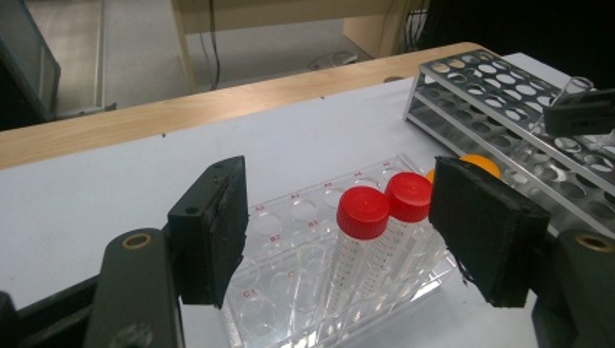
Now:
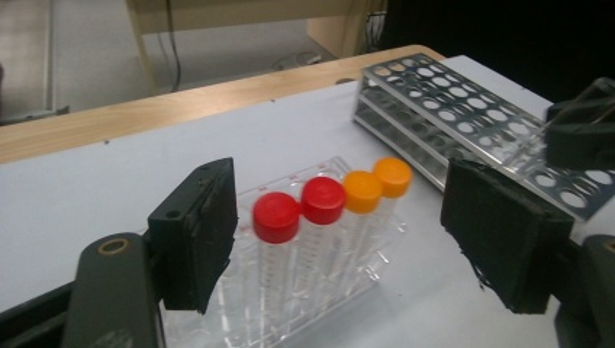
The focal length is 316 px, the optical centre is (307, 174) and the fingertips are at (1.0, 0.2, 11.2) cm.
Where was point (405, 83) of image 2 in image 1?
[466, 80]
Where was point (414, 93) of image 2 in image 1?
[473, 91]
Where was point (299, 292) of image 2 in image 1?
[365, 292]
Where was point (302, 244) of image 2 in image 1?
[380, 242]
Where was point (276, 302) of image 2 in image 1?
[344, 301]
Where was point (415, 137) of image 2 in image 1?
[477, 136]
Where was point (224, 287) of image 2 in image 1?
[300, 282]
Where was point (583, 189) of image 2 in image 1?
out of view
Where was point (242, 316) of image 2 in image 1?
[310, 313]
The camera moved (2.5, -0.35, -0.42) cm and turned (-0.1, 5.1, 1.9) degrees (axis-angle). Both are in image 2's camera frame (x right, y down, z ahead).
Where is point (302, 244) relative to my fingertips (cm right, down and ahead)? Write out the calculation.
In image 1: (380, 242)
Lens distortion: small
With the camera's turn undone = (380, 242) rotated by (0.1, -5.1, -1.9) degrees = (353, 238)
Parallax in x = 353 - 302 = 51 px
Pixels from centre = 353 - 307 = 46 px
Depth = (focal length * move right - pixels from centre * move ahead) / parallax = (316 * 2.5 - 46 * (-0.42)) / 51 = (790 - (-19.32)) / 51 = 809.32 / 51 = 15.9 cm
Right of the camera = (x - centre x) * depth / focal length = (302 - 307) * 15.9 / 316 = -0.3 cm
Down from the camera = (y - centre y) * depth / focal length = (244 - 174) * 15.9 / 316 = 3.5 cm
Offset = (right, down, depth) - fingertips = (-0.3, 3.5, 15.9) - (1.0, 0.2, 11.2) = (-1.3, 3.3, 4.7) cm
If I closed now, would that point be between the fingertips? no
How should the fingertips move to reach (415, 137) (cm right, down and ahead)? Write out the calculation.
In image 1: (477, 136)
Lens distortion: small
With the camera's turn undone = (477, 136) rotated by (0.1, -5.1, -1.9) degrees = (441, 132)
Parallax in x = 441 - 415 = 26 px
Pixels from centre = 441 - 307 = 134 px
Depth = (focal length * move right - pixels from centre * move ahead) / parallax = (316 * 2.5 - 134 * (-0.42)) / 26 = (790 - (-56.28)) / 26 = 846.28 / 26 = 32.5 cm
Right of the camera = (x - centre x) * depth / focal length = (415 - 307) * 32.5 / 316 = 11.1 cm
Down from the camera = (y - centre y) * depth / focal length = (137 - 174) * 32.5 / 316 = -3.8 cm
Offset = (right, down, depth) - fingertips = (11.1, -3.8, 32.5) - (1.0, 0.2, 11.2) = (10.1, -4.0, 21.3) cm
If I closed now, would that point be between the fingertips? no
